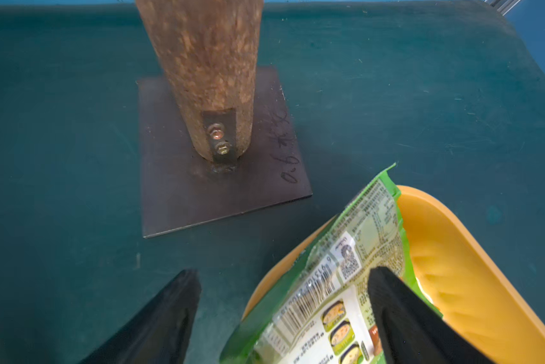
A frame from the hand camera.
<question>Which side of the image would the dark base plate seen at 189,194 move toward on its way to the yellow tub seen at 483,308, the left or the right?</question>
<answer>right</answer>
<question>If the gripper moves 1.9 cm forward, will its fingertips overshoot the yellow tub seen at 483,308? (yes/no)</question>
<answer>no</answer>
<question>With the yellow tub seen at 483,308 as the reference, is the dark base plate seen at 189,194 down or up on screen?</question>
<answer>up</answer>
<question>Is advancing the gripper 5 cm enough to take its fingertips past the dark base plate seen at 189,194? (yes/no)</question>
<answer>no</answer>
